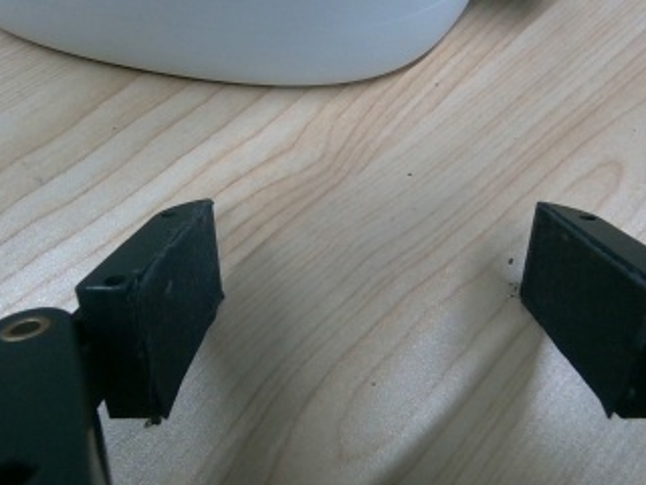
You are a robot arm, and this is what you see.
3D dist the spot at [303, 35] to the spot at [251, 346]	7.9 centimetres
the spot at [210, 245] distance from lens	9.1 centimetres
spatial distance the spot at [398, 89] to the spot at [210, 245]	7.6 centimetres
